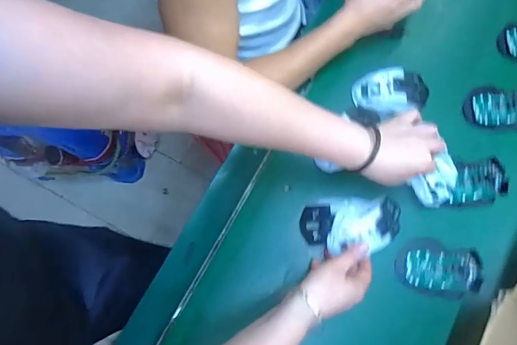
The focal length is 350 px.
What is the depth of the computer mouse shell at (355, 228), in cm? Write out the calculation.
Edge pixels: (298, 226), (399, 224)
Actual size ≈ 13.6 cm
Size in the image = sqrt((399 - 298)^2 + (226 - 224)^2) = 101 px
Distance from the camera = focal length * actual size / size in the image = 350 * 13.6 / 101 = 47.1 cm
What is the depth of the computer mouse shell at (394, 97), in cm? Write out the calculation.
Edge pixels: (352, 103), (424, 82)
Actual size ≈ 11.5 cm
Size in the image = sqrt((424 - 352)^2 + (103 - 82)^2) = 75 px
Distance from the camera = focal length * actual size / size in the image = 350 * 11.5 / 75 = 53.7 cm
